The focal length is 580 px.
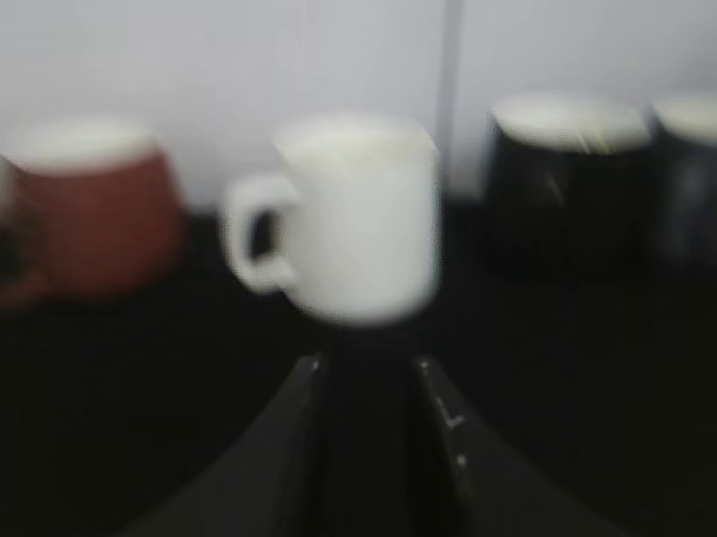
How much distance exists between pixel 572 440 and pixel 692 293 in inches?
9.10

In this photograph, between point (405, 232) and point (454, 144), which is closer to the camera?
point (405, 232)

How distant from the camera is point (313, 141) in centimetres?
43.6

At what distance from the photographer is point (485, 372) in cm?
38.7

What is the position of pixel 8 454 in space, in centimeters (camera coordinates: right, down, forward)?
(-18.6, 9.9, 31.3)

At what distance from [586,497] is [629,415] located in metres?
0.079

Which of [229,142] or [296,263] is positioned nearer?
[296,263]

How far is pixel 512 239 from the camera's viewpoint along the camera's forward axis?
1.557 feet

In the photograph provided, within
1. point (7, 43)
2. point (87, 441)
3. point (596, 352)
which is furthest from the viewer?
point (7, 43)

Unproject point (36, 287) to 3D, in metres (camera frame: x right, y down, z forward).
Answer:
(-0.266, 0.016, 0.480)

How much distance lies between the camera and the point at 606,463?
314 mm

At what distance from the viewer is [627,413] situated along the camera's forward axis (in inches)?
13.83

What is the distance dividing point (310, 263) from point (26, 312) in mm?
222

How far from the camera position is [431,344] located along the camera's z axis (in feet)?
1.368

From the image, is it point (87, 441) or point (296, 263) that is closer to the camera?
point (87, 441)

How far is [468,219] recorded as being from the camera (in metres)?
0.633

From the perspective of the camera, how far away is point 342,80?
21.88 inches

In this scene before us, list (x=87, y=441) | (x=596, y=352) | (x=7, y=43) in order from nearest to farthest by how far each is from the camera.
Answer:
(x=87, y=441) < (x=596, y=352) < (x=7, y=43)

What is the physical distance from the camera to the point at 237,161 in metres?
0.593

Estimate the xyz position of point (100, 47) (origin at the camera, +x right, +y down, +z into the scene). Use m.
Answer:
(-0.242, -0.207, 0.535)

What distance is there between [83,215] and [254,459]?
0.407 metres

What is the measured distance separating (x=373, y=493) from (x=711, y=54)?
52.6cm

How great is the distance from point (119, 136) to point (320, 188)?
200 millimetres
